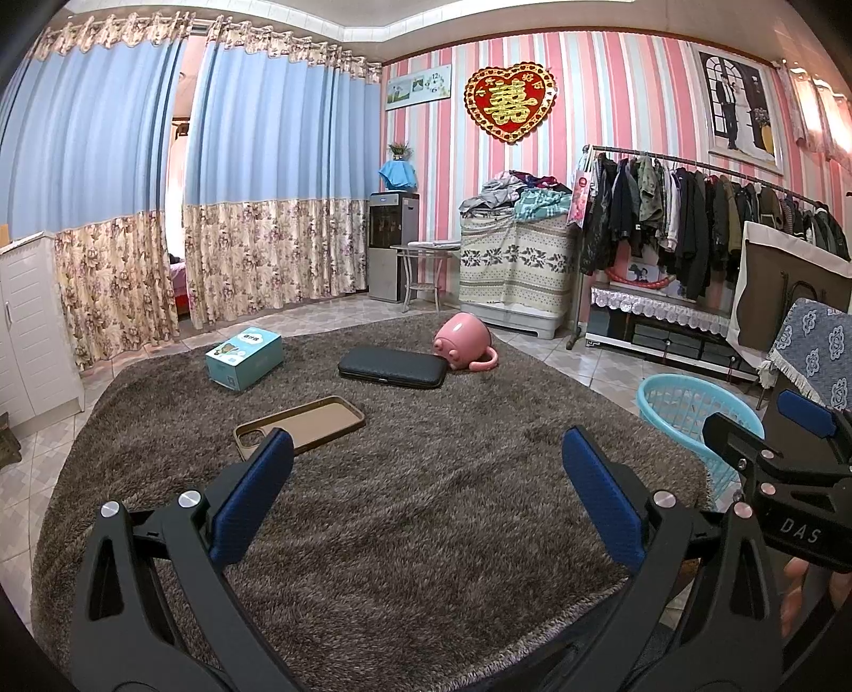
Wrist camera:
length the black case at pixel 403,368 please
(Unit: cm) 15.8cm.
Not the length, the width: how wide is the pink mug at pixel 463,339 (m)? Probably around 0.098m.
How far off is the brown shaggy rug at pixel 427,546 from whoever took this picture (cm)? Somewhere near 21.2cm.
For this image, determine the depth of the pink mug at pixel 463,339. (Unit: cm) Depth: 49.3cm.
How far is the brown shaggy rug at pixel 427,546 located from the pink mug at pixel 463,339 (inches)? That's roughly 12.8in.
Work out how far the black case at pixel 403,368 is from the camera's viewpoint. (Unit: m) The black case at pixel 403,368 sits about 0.472m away.
